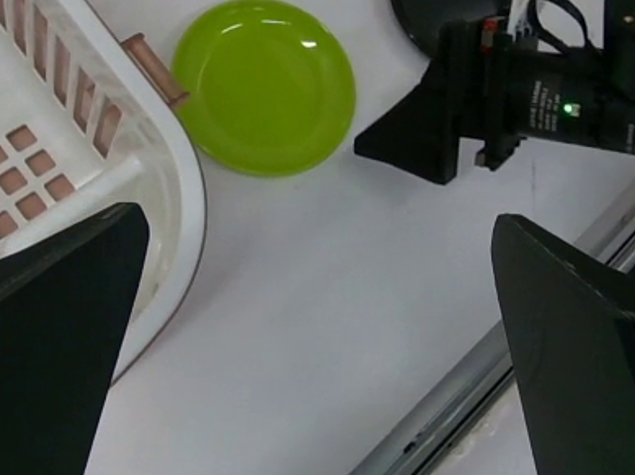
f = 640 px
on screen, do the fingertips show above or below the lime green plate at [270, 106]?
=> below
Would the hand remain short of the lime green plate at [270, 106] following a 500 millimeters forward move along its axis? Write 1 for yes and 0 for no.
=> 0
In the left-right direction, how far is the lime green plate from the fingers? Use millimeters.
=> 54 millimeters left
